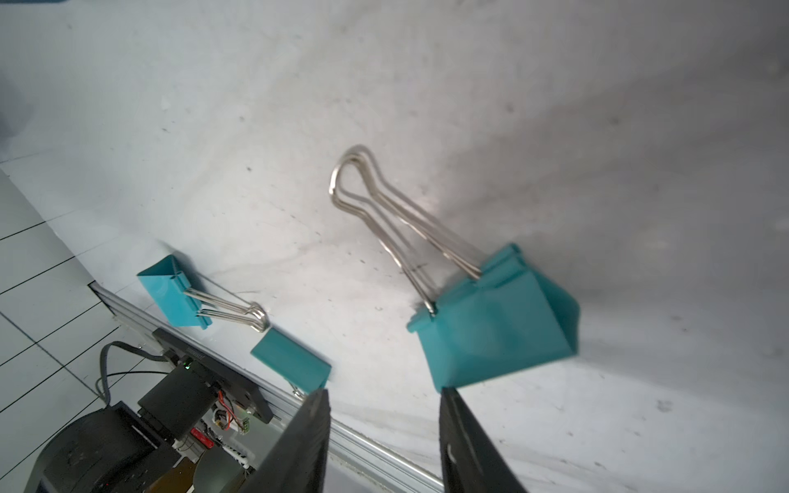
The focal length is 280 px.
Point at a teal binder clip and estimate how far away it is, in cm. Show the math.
Pixel: (286, 356)
Opposite edges: (140, 272), (327, 378)
Apparent size = sqrt((327 - 140)^2 + (378 - 272)^2) = 215 px
Real size ≈ 14.7 cm
Distance = focal length * real size / apparent size = 280 * 14.7 / 215 = 19.1 cm
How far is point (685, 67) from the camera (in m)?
0.047
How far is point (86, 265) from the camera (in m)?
0.385
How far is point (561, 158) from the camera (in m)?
0.062
